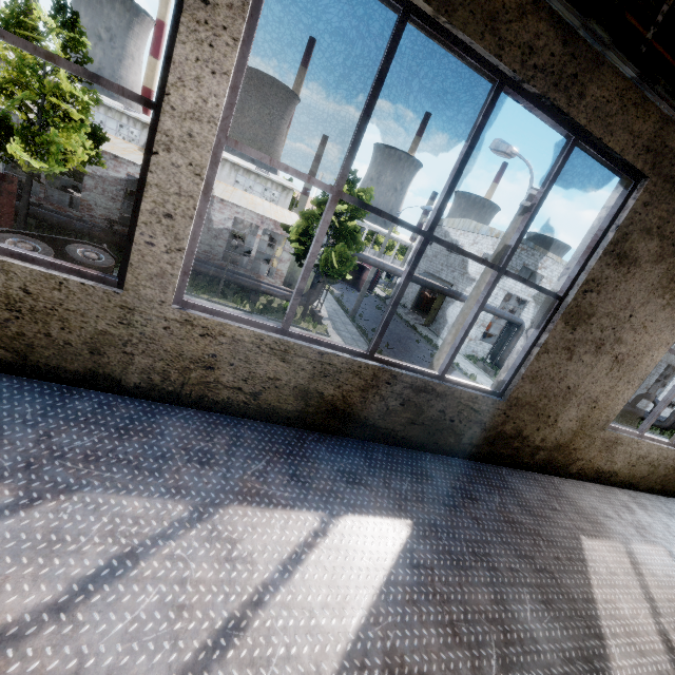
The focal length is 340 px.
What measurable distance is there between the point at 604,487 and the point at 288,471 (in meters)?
5.32

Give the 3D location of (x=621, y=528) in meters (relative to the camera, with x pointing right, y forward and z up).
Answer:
(3.62, 4.30, -2.44)

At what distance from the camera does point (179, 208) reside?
245 cm

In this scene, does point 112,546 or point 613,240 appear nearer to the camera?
point 112,546

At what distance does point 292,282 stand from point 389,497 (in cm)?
2584

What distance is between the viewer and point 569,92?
2760 mm

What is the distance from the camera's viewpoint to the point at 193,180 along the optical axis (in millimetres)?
2402

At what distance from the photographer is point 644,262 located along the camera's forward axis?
3.68 metres

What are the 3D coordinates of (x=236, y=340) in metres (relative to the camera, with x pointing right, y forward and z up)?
(-0.88, 2.96, -0.02)

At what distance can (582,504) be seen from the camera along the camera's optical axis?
14.7 feet

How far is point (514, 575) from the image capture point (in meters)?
2.84

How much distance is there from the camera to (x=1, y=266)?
7.69ft

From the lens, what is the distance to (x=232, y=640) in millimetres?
1687

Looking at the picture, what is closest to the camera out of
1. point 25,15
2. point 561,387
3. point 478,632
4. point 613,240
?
point 478,632

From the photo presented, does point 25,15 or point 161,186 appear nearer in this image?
point 161,186

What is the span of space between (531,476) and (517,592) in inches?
90.4

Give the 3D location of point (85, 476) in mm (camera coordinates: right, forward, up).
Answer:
(-1603, 2150, -884)

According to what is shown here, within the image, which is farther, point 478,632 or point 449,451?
point 449,451

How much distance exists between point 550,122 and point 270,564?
409cm

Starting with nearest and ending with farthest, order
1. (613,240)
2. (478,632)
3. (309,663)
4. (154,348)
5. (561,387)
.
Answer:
(309,663) < (478,632) < (154,348) < (613,240) < (561,387)

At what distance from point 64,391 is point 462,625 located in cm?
340

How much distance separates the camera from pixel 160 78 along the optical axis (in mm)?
2191

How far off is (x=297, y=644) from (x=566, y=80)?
433cm
